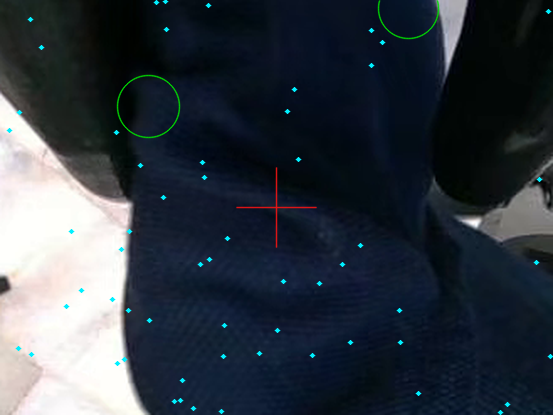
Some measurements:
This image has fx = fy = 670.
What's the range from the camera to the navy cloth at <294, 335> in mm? 63
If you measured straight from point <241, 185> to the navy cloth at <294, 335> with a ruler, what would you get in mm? 17
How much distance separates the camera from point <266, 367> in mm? 62
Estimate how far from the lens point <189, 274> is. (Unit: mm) 66
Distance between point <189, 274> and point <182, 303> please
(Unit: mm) 3
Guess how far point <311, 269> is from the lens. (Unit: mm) 67
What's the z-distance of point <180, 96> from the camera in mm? 68
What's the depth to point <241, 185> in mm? 70
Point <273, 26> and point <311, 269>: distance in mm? 26
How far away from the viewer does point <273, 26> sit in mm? 72
